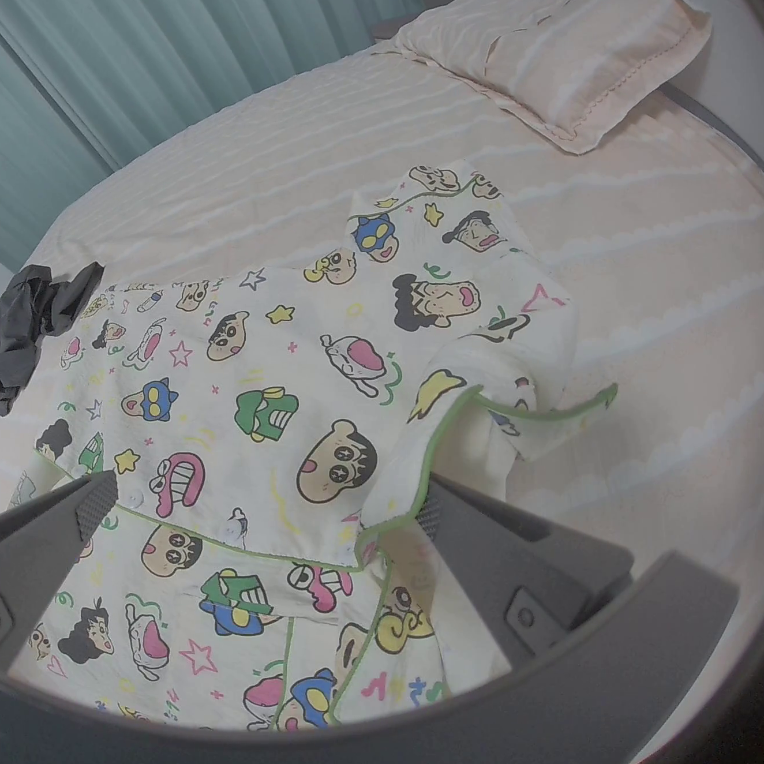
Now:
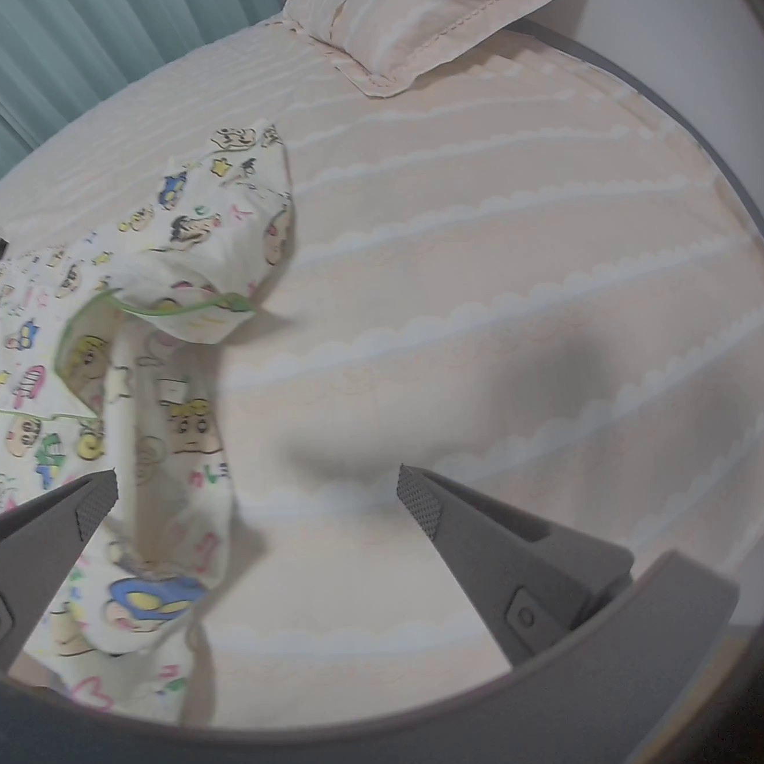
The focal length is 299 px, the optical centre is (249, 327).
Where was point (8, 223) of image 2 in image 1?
[98, 244]
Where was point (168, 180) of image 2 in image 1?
[361, 221]
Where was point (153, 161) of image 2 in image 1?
[309, 193]
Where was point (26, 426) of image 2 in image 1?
[175, 540]
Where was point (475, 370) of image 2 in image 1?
out of view
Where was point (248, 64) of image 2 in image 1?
[384, 93]
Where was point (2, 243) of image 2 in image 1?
[96, 267]
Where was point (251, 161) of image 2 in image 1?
[483, 215]
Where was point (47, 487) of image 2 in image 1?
[225, 634]
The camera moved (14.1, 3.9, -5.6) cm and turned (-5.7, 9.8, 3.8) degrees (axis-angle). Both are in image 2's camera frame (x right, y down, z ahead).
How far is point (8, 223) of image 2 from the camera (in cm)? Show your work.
Match in image 1: (98, 244)
Lens distortion: too large to triangulate
Depth by eye ~ 59.1 cm
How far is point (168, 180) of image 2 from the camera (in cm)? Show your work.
Match in image 1: (361, 221)
Lens distortion: too large to triangulate
Depth by eye ~ 30.4 cm
